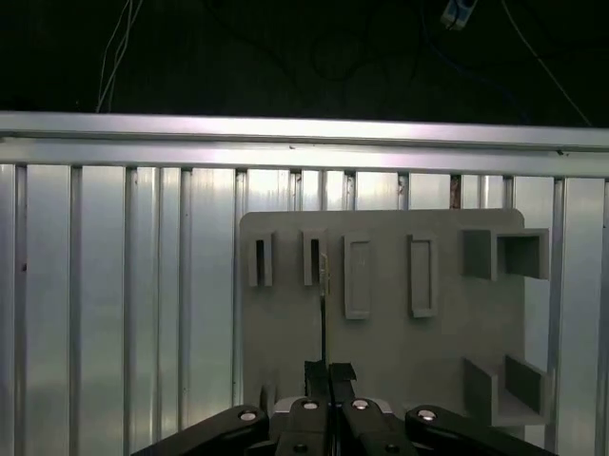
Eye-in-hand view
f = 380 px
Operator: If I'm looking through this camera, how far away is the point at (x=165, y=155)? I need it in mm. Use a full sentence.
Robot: The point at (x=165, y=155) has a depth from the camera of 273 mm.
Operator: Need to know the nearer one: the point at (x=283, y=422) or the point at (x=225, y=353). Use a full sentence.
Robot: Of the point at (x=283, y=422) and the point at (x=225, y=353), the camera is closer to the point at (x=283, y=422).
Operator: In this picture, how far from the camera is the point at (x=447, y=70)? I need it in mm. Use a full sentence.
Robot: The depth of the point at (x=447, y=70) is 1112 mm.
